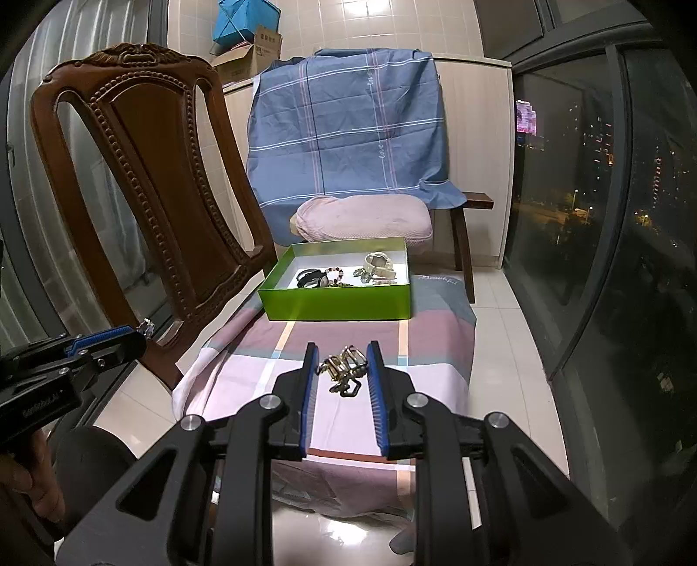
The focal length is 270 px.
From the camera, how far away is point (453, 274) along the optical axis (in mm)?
1308

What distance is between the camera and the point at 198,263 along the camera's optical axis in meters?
0.416

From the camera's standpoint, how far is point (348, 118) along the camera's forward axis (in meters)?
1.057

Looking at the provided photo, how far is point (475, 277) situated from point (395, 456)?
1.403m

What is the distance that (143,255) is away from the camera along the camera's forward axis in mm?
1312

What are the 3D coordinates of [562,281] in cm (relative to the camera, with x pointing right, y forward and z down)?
(77.2, 71.9, -0.3)

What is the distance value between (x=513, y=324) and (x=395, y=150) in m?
0.929

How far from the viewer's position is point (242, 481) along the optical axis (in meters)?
0.044

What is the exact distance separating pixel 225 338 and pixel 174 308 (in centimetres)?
10.8

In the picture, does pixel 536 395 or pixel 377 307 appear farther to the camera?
pixel 536 395

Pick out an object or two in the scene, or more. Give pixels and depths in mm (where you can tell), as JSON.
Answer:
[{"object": "dark band", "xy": [310, 279]}, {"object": "green box", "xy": [336, 307], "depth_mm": 470}, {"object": "carved wooden chair", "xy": [144, 174], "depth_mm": 304}, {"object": "cream watch", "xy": [380, 265], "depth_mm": 607}, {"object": "beaded bracelet", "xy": [334, 274]}, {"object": "gold-coloured linked bracelet", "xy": [342, 370]}]

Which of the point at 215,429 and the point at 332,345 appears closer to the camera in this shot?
the point at 215,429

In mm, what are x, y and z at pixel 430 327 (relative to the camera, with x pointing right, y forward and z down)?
(144, 432, 75)

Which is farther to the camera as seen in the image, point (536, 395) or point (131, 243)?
point (131, 243)

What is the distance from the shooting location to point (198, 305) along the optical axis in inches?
16.04

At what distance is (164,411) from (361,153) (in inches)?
54.12

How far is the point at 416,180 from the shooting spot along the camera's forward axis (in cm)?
112.5

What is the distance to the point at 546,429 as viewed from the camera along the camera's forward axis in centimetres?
55.7
